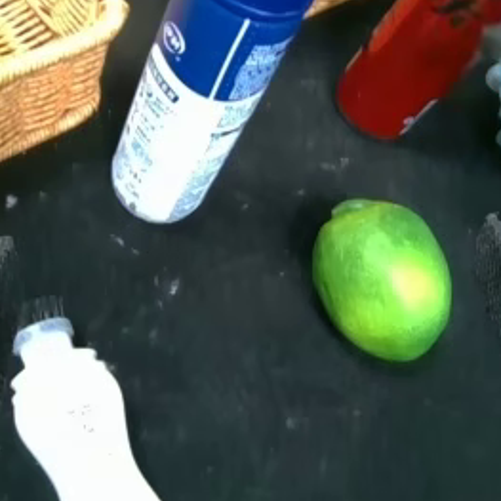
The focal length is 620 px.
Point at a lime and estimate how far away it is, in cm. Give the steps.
Location: (381, 273)
Opposite edges: (381, 202), (381, 357)
Span in the image = 357 - 202 = 155 px
Real span: about 7.5 cm
Depth = focal length * real span / span in the image = 620 * 7.5 / 155 = 30.0 cm
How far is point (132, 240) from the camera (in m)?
0.31
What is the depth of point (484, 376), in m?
0.34
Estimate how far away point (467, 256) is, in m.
0.38
